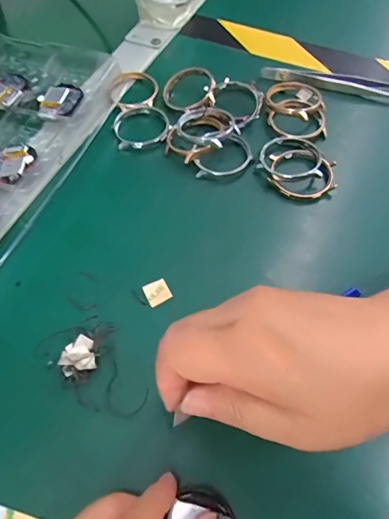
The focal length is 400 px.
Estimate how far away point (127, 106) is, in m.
0.346
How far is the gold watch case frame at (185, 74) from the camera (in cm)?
34.1
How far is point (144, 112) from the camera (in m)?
0.327
